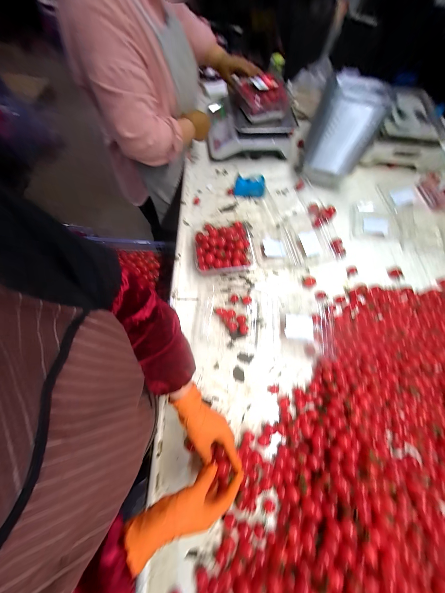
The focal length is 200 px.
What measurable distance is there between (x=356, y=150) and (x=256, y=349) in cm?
72.1

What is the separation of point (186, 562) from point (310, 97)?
1444mm

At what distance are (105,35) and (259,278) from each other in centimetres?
65.5

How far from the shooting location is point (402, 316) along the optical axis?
56.1 cm

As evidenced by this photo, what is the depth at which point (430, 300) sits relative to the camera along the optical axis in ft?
1.922

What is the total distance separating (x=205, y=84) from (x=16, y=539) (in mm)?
1336

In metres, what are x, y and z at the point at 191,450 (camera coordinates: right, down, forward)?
(-0.067, 0.332, 0.419)

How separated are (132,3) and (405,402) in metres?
1.000

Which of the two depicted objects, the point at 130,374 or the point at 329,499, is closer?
the point at 130,374

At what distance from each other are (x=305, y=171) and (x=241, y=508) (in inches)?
39.08

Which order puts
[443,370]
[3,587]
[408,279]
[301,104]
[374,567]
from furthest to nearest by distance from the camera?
[301,104]
[408,279]
[443,370]
[374,567]
[3,587]

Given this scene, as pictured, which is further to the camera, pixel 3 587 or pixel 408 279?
pixel 408 279

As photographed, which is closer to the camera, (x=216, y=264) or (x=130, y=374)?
(x=130, y=374)

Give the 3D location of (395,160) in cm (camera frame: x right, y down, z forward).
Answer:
(65.6, -51.7, 73.9)

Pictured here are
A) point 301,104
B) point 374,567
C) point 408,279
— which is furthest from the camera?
point 301,104

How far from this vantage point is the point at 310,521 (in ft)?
1.211

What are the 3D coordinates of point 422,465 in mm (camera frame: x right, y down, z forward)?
(446, 378, 435)

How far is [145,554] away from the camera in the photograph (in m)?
0.262

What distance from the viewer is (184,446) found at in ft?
1.428

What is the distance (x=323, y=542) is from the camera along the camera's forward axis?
354 mm

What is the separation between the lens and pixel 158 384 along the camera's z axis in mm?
324

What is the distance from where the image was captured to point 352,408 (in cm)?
43.1

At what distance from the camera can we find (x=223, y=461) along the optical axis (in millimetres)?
378
